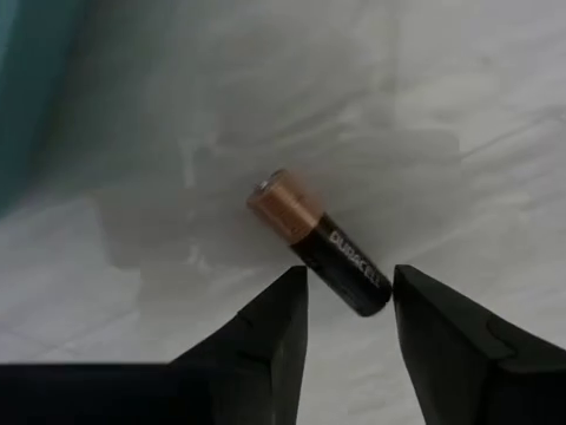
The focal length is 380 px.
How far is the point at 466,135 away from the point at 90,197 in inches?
4.20

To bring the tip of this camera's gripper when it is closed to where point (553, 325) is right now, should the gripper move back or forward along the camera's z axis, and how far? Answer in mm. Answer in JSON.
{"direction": "forward", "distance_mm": 19}

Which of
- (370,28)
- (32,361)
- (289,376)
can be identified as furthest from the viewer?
(32,361)

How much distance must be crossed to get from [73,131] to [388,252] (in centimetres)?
9.4

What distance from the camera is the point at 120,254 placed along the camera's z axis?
0.113 m

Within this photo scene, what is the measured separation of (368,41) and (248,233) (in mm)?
62

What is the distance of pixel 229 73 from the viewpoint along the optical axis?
100mm

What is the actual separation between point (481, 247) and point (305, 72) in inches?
3.01

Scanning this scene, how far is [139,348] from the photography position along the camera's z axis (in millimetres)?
122

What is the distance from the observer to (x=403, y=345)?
9.4 cm

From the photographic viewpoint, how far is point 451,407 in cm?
6.8

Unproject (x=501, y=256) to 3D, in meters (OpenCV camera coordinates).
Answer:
(0.071, 0.014, 0.118)

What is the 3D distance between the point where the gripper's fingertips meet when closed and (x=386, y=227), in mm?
21

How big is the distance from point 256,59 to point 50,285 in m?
0.087

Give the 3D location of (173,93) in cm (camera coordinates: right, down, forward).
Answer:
(-2.8, -3.0, 10.1)

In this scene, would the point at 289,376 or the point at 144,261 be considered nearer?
the point at 289,376

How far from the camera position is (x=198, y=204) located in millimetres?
109

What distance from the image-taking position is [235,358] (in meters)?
0.059

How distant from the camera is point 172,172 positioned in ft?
0.349

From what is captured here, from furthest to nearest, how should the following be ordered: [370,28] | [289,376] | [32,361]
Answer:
[32,361], [370,28], [289,376]

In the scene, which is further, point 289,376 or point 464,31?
point 464,31

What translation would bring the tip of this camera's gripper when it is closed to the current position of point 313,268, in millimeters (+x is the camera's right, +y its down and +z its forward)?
(-11, -5, -8)

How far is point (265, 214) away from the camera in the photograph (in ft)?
0.311

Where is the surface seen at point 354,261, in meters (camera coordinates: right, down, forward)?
(0.019, 0.013, 0.098)

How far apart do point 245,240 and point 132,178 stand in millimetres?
35

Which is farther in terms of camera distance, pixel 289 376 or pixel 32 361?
pixel 32 361

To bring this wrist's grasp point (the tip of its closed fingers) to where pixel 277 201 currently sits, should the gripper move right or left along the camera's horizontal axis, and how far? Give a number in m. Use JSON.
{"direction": "left", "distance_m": 0.020}
